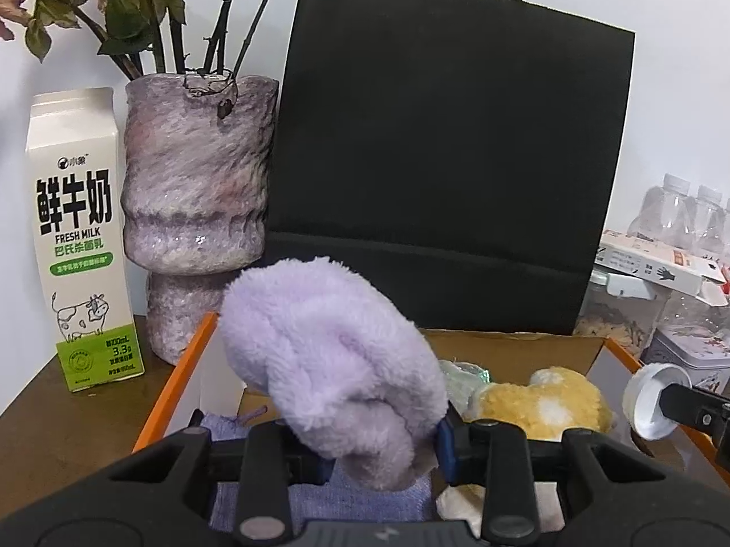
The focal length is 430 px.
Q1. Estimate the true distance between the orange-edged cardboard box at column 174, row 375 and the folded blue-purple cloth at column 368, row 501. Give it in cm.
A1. 12.8 cm

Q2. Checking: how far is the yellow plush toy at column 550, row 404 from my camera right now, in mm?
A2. 193 mm

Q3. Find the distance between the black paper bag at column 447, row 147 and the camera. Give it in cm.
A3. 27.9 cm

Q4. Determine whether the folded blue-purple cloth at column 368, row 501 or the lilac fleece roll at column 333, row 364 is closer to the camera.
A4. the lilac fleece roll

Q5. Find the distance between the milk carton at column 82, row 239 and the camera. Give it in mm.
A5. 245 mm

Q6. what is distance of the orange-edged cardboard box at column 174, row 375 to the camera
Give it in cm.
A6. 21.3 cm

